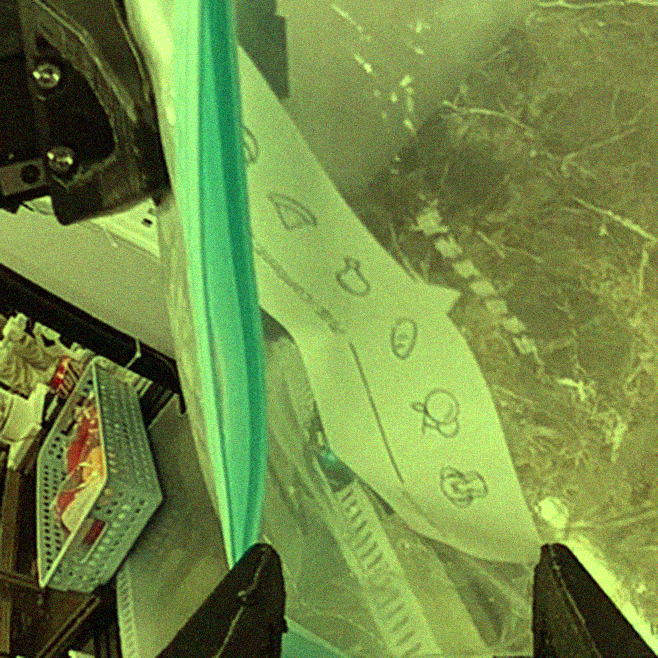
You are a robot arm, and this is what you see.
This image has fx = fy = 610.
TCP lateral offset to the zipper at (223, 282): left 2.7 centimeters
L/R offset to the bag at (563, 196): right 12.1 centimeters
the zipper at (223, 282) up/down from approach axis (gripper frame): up 4.9 centimeters
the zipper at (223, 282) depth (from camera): 8.4 centimeters
